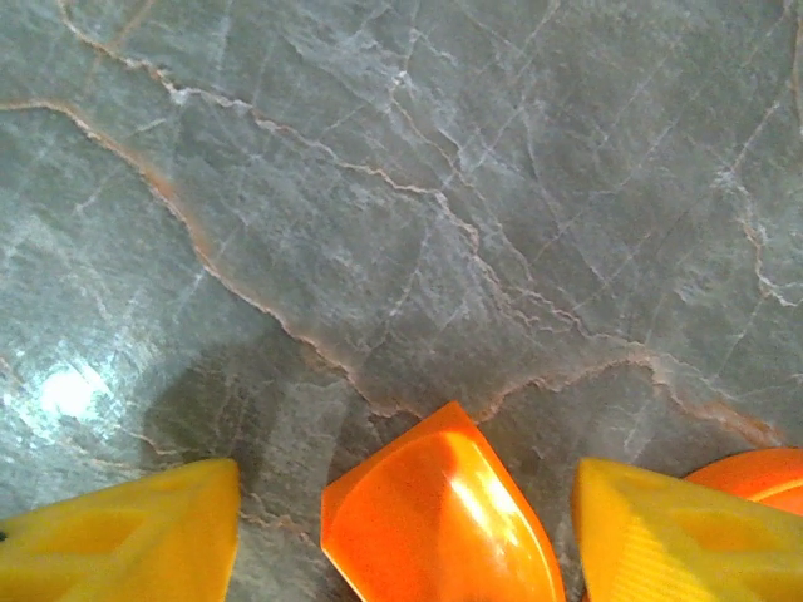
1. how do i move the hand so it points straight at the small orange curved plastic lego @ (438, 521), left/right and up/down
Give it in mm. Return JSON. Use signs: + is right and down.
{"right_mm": 5, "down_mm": 3}
